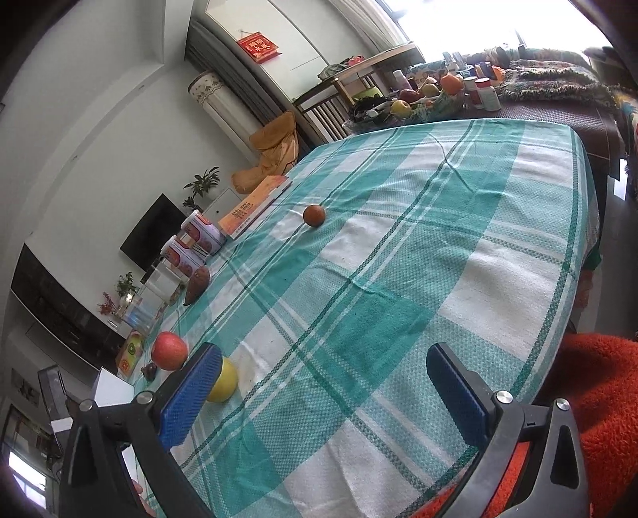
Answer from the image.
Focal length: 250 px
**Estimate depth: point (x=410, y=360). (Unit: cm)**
15.2 cm

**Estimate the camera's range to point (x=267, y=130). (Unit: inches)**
83.2 in

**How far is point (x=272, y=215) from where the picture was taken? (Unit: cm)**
50.3 cm

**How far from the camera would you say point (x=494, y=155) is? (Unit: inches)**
8.5 in

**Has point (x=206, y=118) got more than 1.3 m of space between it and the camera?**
Yep

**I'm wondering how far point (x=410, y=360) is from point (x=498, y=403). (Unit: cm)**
9.6 cm

